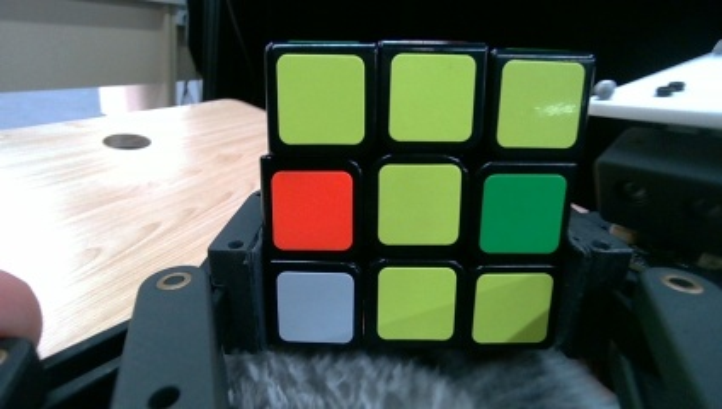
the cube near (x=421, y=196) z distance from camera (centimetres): 8
